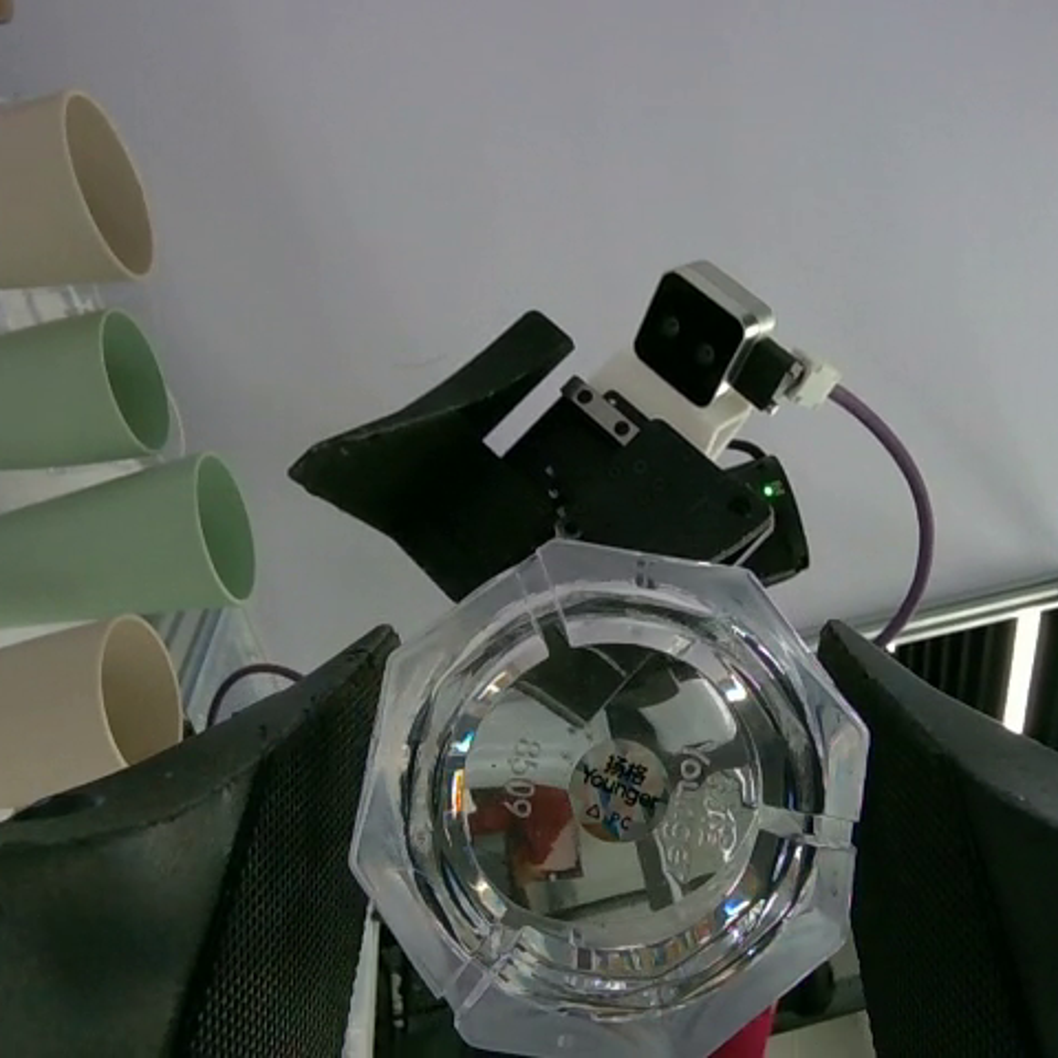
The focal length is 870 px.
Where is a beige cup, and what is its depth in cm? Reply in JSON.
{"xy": [20, 192], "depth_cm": 37.5}
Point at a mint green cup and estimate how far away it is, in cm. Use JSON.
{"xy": [153, 541], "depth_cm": 43.7}
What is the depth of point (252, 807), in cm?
8.8
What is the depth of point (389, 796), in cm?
11.9
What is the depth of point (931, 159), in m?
0.761
